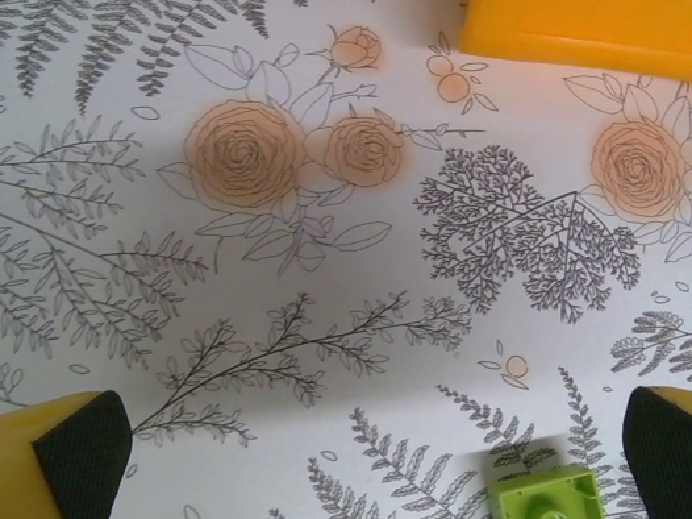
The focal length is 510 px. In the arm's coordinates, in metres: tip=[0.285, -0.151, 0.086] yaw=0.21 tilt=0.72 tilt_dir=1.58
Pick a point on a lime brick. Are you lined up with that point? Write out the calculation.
Lime brick: at (545, 509)
Spot straight below the gripper: (335, 390)
Offset right in the image ~ 0.063 m
Offset up in the image ~ -0.035 m
Image right, in the arm's axes = (cos(yaw), sin(yaw)) = (cos(0.21), sin(0.21)) = (0.978, 0.208)
Image up, in the arm's axes = (-sin(yaw), cos(yaw)) = (-0.208, 0.978)
Move = offset right * image right + offset up * image up = 0.063 * (0.978, 0.208) + (-0.035) * (-0.208, 0.978) = (0.069, -0.021) m
Goal = tip + move = (0.285, -0.151) + (0.069, -0.021) = (0.354, -0.172) m
Distance to move = sqrt(0.069**2 + (-0.021)**2) = 0.072 m
Lined up (within 0.02 m)? 0.072 >= 0.02, so no
